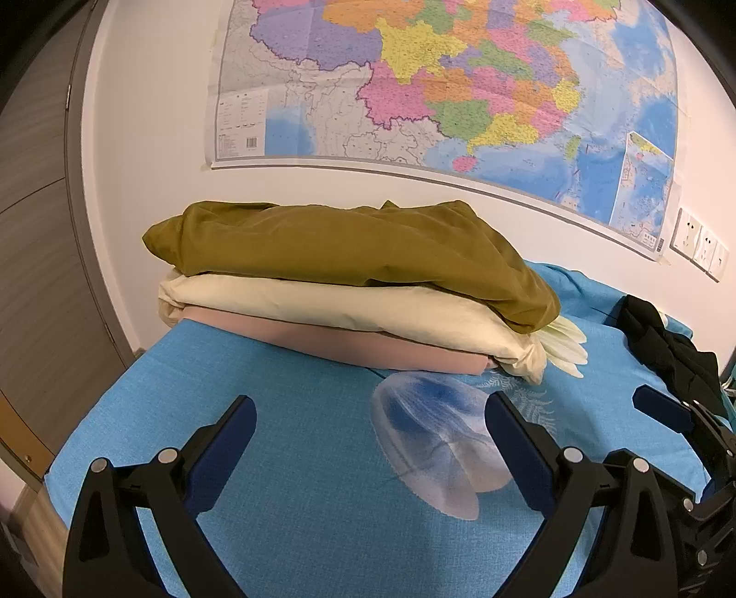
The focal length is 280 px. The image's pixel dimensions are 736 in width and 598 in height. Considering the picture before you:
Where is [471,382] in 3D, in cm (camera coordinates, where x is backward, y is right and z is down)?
(-25.2, 9.7, 6.1)

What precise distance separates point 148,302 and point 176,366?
2.764 feet

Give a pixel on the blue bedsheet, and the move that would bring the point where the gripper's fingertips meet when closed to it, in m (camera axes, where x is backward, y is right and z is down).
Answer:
(295, 506), offset (-0.016, -0.046, 0.085)

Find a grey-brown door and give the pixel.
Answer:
(37, 230)

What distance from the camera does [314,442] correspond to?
0.621 feet

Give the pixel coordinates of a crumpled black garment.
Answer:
(667, 341)

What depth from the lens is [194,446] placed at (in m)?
0.07

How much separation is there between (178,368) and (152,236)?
0.18 m

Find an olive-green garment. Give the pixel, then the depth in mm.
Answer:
(350, 249), 230 mm

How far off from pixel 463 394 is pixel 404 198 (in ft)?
1.06

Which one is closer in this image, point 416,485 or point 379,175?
point 416,485

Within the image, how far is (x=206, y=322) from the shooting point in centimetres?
27.4

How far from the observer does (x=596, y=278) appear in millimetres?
391

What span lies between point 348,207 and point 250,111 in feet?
0.92

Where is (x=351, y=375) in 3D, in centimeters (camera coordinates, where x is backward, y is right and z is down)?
(-24.6, -1.5, 5.1)

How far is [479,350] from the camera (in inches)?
9.07

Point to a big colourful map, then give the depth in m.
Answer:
[460,88], 0.301 m

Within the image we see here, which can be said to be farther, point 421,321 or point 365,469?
point 421,321

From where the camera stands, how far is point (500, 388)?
248mm

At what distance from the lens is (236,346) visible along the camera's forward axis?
256 mm

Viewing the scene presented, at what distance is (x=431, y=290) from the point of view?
0.778 ft
